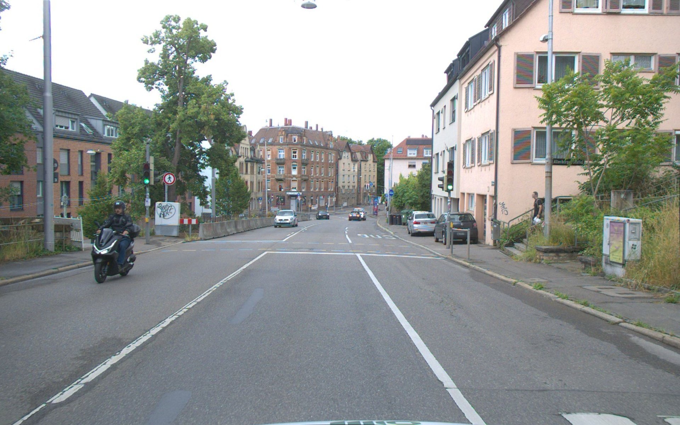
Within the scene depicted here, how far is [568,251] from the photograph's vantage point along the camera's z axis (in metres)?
17.1

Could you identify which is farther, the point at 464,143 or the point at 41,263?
the point at 464,143

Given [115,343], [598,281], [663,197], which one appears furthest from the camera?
[663,197]

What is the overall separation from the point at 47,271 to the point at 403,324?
10.2m

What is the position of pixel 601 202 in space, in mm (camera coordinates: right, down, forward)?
(8758, -232, 19554)

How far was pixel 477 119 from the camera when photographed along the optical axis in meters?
28.6

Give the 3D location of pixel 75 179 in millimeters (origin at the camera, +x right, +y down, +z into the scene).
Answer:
(-25029, -2592, 53065)

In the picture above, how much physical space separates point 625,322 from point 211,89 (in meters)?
31.1

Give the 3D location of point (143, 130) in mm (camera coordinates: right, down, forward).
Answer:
(-12993, -4813, 36866)

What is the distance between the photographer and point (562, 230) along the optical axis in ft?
58.4

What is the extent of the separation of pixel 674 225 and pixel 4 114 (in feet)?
55.1

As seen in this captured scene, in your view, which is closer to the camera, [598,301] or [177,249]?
[598,301]

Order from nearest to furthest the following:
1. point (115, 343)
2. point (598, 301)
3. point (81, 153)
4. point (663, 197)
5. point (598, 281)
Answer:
point (115, 343)
point (598, 301)
point (598, 281)
point (663, 197)
point (81, 153)

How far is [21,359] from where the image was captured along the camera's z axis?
236 inches

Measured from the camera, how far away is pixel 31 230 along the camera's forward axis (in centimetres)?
1875

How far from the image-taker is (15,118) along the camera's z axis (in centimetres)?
1579

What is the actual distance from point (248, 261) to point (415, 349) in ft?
36.9

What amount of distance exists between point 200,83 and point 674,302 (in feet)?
107

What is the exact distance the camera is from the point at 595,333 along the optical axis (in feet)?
25.9

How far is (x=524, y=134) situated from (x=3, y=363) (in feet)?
69.7

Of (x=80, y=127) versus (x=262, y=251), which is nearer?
(x=262, y=251)

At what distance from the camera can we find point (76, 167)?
53291 mm

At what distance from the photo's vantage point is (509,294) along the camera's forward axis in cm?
1157
